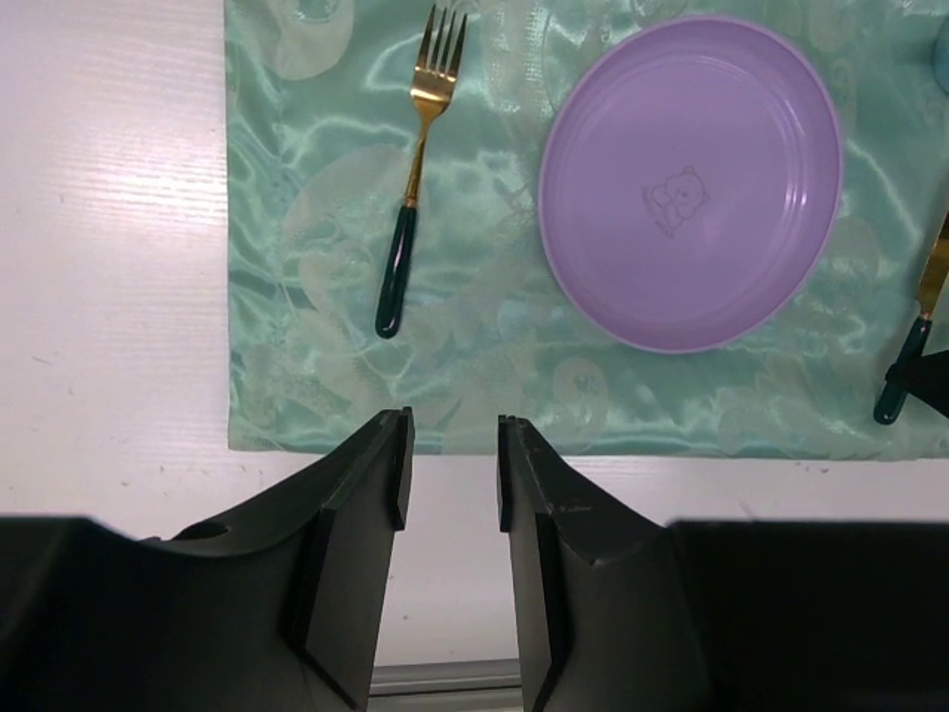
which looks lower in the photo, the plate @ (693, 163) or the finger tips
the finger tips

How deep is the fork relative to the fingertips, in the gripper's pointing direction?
25.6cm

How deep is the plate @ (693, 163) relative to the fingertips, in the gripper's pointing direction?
25.1cm

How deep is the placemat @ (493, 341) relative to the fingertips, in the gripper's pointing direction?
17.1cm

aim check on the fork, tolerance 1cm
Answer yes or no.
no

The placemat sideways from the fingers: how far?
right: 1.7cm

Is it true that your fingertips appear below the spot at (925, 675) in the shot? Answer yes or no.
no

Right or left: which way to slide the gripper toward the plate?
right

